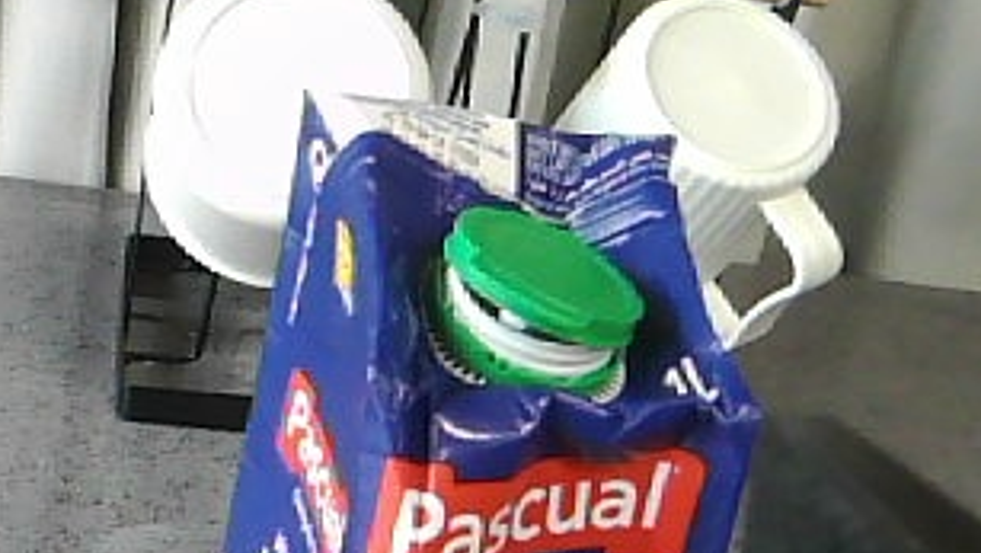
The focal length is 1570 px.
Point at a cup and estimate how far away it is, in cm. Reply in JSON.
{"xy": [707, 71], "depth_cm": 50.2}
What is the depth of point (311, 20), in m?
0.476
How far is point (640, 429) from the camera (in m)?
0.216
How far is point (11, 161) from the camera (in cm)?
71.7
